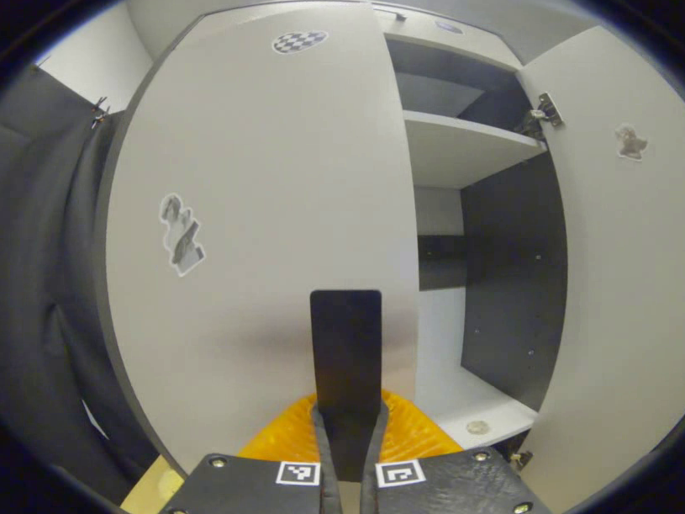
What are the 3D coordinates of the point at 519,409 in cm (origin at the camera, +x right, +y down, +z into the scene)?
(30.1, 29.4, 31.4)

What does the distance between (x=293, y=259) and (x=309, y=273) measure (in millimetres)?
15

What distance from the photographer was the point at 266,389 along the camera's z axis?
16.2cm

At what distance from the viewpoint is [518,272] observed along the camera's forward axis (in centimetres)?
37.0

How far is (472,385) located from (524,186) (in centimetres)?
43.6

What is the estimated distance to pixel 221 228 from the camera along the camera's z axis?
16.9cm

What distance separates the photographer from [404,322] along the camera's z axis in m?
0.17

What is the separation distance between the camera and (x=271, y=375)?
0.537ft

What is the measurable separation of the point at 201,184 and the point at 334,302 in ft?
0.46

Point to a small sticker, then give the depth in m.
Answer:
(181,233), 0.166 m

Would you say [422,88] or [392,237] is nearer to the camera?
[392,237]

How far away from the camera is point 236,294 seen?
0.547ft

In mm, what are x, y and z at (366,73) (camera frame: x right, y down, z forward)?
(21, -192, 193)

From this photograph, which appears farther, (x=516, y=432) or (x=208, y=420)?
(x=516, y=432)

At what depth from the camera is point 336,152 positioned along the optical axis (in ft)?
0.60

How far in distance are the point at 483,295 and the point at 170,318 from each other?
501 millimetres

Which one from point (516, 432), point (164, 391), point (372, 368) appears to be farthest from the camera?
point (516, 432)

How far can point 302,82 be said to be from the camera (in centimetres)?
18.6

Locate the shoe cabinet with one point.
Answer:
(464, 150)
